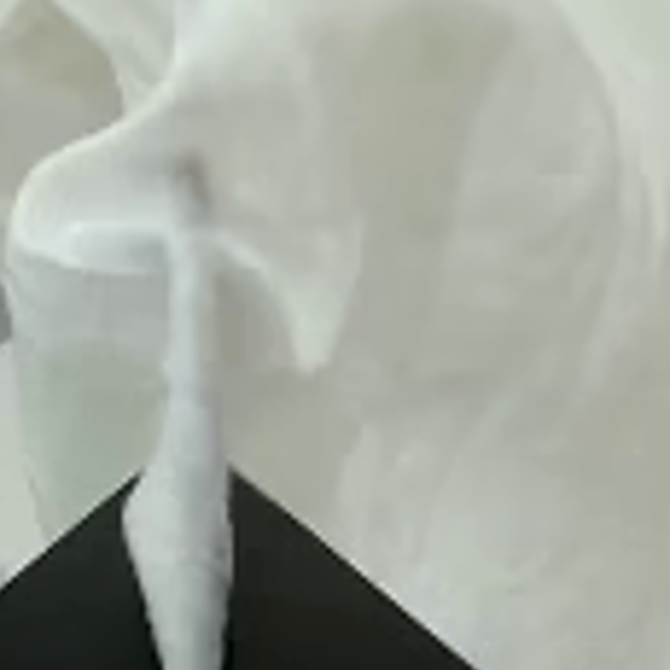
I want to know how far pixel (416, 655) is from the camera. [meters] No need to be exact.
0.12
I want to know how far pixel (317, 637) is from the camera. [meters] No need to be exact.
0.12
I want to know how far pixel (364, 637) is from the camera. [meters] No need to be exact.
0.12
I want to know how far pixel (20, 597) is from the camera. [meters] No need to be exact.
0.12
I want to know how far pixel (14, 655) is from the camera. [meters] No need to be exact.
0.11
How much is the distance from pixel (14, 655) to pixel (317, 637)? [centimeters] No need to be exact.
3
